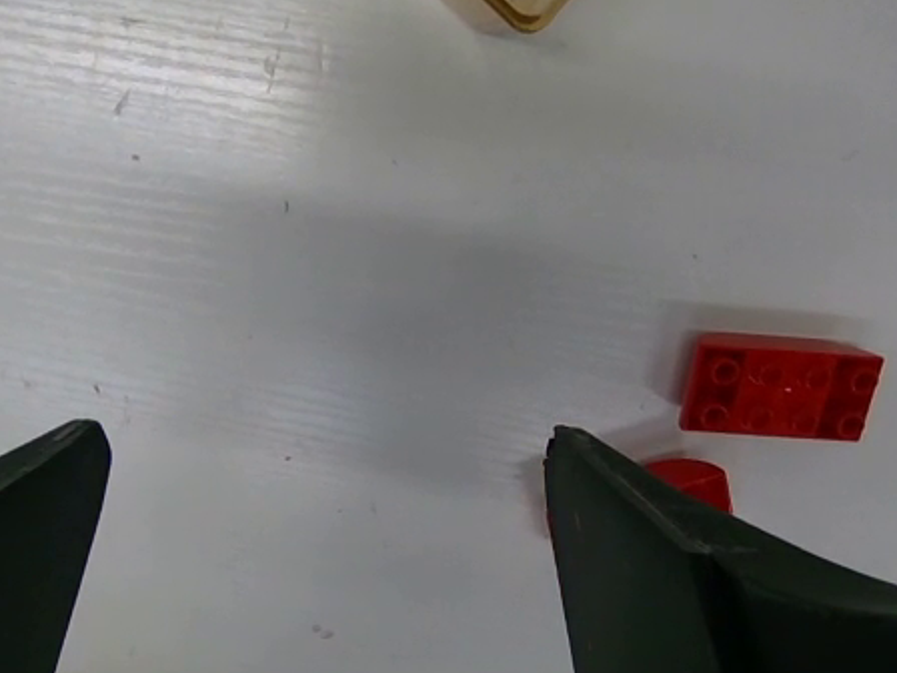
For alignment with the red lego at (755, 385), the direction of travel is right.
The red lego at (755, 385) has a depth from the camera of 265 millimetres.
